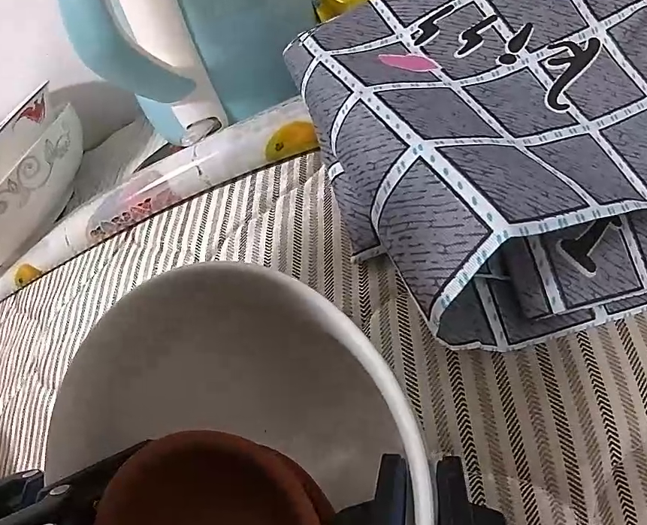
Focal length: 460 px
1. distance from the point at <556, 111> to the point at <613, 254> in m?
0.063
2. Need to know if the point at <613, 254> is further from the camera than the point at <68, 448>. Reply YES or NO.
YES
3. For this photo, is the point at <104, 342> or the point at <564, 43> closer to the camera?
point at <104, 342>
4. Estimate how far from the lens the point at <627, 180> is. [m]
0.142
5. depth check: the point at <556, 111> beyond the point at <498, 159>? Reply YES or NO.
YES
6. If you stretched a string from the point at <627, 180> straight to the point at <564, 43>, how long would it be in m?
0.076
